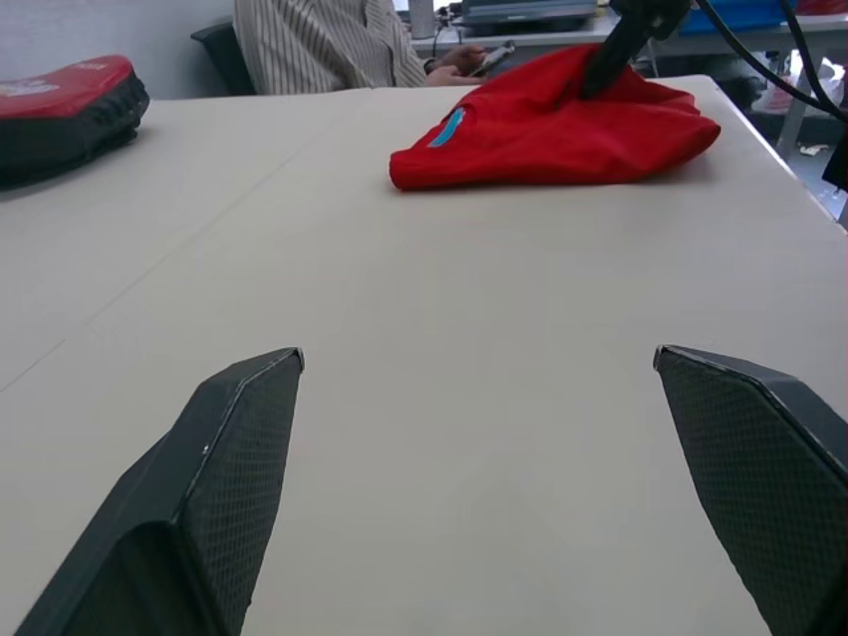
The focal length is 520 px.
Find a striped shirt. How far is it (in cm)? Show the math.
Location: (301, 45)
Opposite edges: (241, 47), (411, 47)
Span in the image = 411 − 241 = 170 px
True span ≈ 29.2 cm
Depth = focal length × true span ÷ span in the image = 520 × 29.2 ÷ 170 = 89.3 cm
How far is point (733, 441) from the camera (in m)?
0.077
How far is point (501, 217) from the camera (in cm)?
35.6
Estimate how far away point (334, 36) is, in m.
0.893
